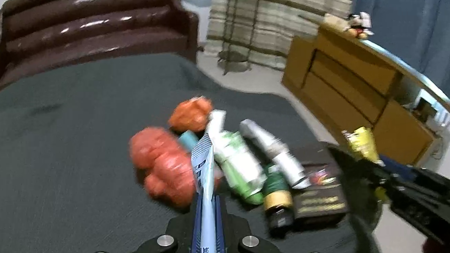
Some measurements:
Which one is closer to the lens, the brown leather armchair at <76, 21> or the orange bag at <190, 115>, in this image? Use a full sentence.
=> Comparing the brown leather armchair at <76, 21> with the orange bag at <190, 115>, the nearer to the camera is the orange bag.
Is the orange bag at <190, 115> more than 0.03 meters in width? Answer yes or no.
=> yes
